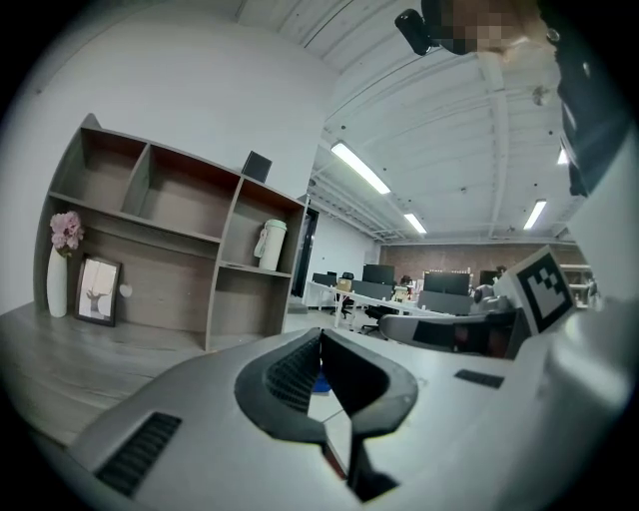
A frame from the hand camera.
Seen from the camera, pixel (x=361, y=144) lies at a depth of 1.84 metres.
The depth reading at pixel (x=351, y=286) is 2.75 metres.
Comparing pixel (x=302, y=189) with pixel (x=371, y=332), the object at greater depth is pixel (x=371, y=332).
